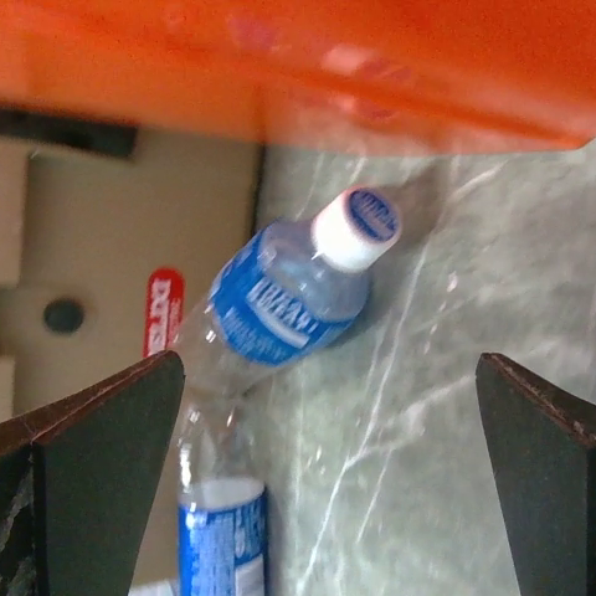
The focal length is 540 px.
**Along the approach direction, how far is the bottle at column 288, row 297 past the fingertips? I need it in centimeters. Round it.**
It's 8 cm.

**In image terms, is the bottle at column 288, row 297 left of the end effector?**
Yes.

